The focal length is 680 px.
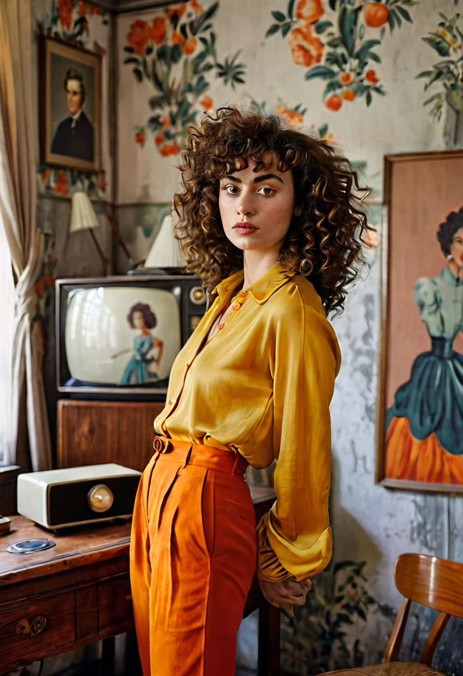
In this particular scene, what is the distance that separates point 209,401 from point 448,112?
4.54ft

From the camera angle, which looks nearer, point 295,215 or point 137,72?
point 295,215

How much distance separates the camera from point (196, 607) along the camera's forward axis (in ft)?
3.72

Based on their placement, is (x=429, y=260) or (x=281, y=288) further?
(x=429, y=260)

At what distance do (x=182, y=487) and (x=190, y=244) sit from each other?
51cm

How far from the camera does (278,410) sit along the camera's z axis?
3.76 feet

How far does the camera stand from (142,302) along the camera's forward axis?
183 centimetres

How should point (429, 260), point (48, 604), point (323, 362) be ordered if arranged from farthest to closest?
point (429, 260)
point (48, 604)
point (323, 362)

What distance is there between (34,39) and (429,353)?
62.1 inches

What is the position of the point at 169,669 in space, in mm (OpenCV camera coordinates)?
(-104, 556, 1141)

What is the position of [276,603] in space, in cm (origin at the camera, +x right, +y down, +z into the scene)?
(8, 45, 116)

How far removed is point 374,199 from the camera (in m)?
2.16

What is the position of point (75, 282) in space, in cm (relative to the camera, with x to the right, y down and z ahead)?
(-44, -16, 192)

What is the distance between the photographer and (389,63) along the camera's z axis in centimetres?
212

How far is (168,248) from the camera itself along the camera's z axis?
2.07m

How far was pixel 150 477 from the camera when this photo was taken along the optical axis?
1.26 meters

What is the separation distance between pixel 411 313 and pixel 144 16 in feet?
4.58

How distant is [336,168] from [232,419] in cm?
50

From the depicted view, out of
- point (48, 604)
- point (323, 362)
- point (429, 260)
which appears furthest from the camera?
point (429, 260)

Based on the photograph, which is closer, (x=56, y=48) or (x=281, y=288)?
(x=281, y=288)

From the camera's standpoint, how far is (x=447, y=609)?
1.55 meters

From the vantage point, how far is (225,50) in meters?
2.31

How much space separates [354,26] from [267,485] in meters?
1.47
